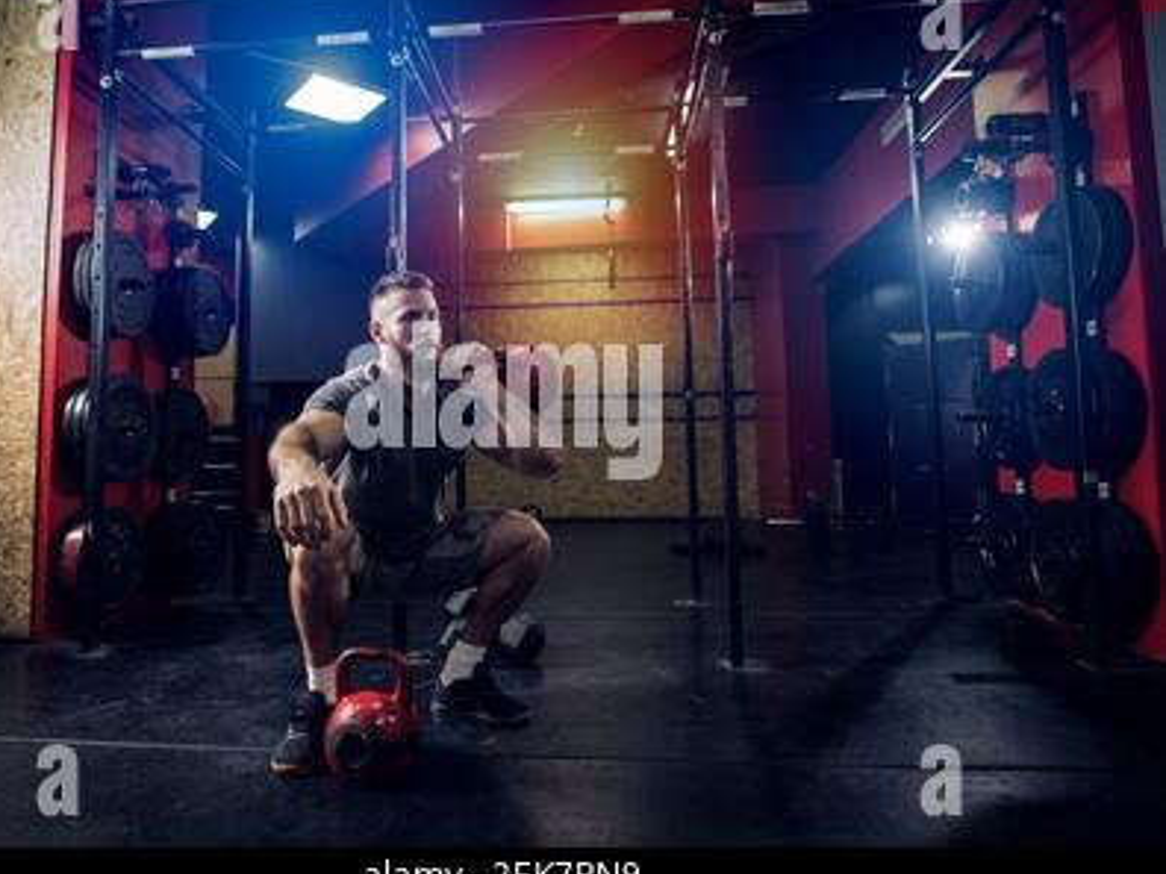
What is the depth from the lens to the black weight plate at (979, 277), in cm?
269.7
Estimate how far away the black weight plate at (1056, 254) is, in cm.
224.4
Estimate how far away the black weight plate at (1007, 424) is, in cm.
261.1
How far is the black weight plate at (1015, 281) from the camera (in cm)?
256.8
